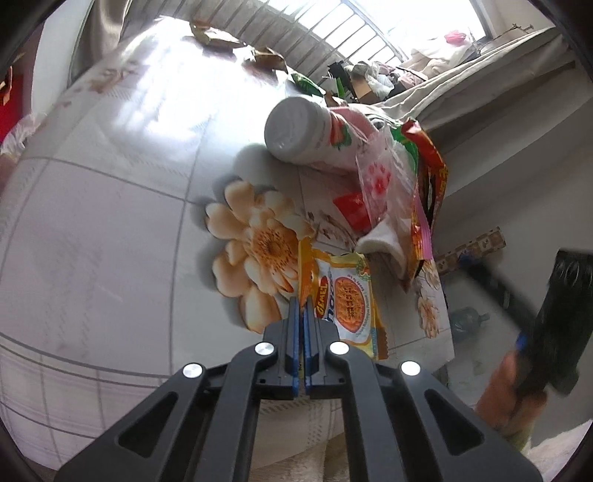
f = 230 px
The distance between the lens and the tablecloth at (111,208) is 9.0 centimetres.
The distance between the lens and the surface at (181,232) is 11.6 centimetres.
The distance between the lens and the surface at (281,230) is 16.9 centimetres.
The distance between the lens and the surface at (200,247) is 12.0 centimetres.
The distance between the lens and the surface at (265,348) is 7.7 centimetres.
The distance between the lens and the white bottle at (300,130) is 16.7 centimetres.
